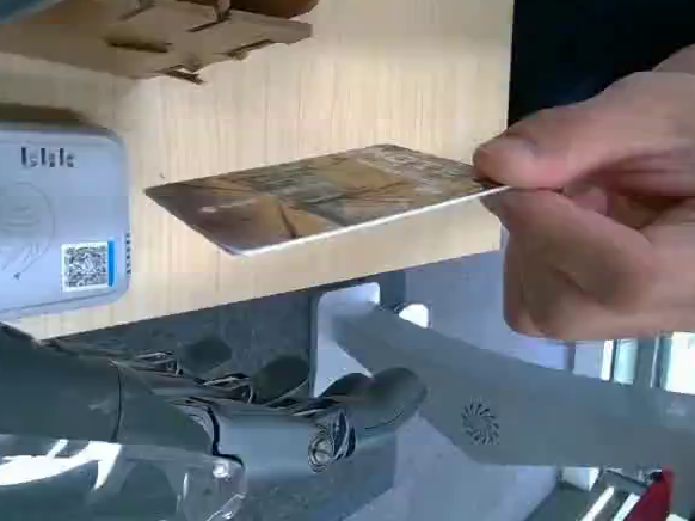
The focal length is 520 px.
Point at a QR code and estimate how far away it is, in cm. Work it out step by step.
Position in the image: (87, 275)
Edges: (63, 267), (111, 265)
Apparent span = sqrt((111 - 63)^2 + (267 - 265)^2) = 48 px
True span: about 2.2 cm
Distance from the camera = focal length * true span / apparent span = 520 * 2.2 / 48 = 23.8 cm
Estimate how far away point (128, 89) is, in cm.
27.8
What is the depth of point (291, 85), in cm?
35.7
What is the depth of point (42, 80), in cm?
24.8
